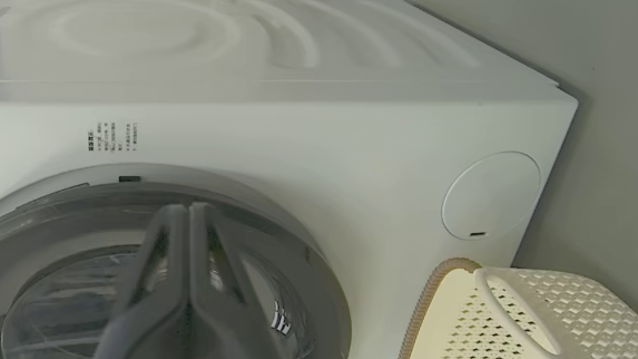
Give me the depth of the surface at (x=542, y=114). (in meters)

0.536 m

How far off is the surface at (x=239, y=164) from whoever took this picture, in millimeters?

465 mm

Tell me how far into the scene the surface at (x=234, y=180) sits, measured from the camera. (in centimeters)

47.0 cm

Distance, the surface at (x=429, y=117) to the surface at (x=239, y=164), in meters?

0.163 m

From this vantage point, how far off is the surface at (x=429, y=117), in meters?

0.498 m

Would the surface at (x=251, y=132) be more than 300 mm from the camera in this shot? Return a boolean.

true

